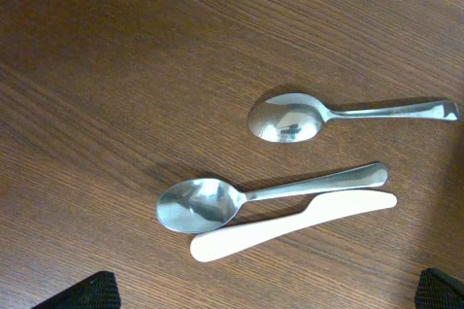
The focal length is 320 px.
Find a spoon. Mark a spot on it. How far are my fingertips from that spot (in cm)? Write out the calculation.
Where the fingertips would meet: at (266, 287), depth ≈ 9.5 cm
Spoon: at (286, 120), depth ≈ 26.5 cm
Forward = object depth - fingertip depth = 26.5 - 9.5 = 17.0 cm
Right of the fingertips ≈ 1.5 cm
Down from the fingertips ≈ -8.0 cm
Straight-line distance = sqrt(forward^2 + right^2 + down^2) = sqrt(17.0^2 + 1.5^2 + (-8.0)^2) = 18.8 cm
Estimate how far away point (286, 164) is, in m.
0.27
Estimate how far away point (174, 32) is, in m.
0.27
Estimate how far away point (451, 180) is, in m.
0.28
